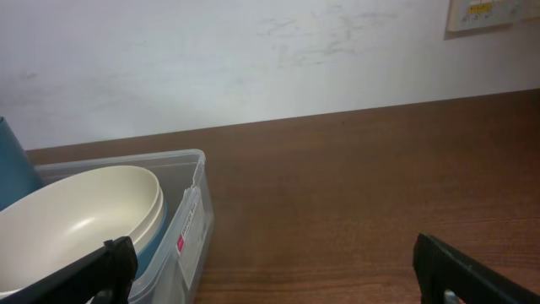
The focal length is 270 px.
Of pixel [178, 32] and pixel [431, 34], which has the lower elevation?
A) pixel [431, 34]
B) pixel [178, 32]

A)

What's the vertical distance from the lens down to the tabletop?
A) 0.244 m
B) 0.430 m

A)

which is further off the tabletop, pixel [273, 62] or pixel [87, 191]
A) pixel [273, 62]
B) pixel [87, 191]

A)

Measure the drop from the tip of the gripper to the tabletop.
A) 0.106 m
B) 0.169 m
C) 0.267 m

B)

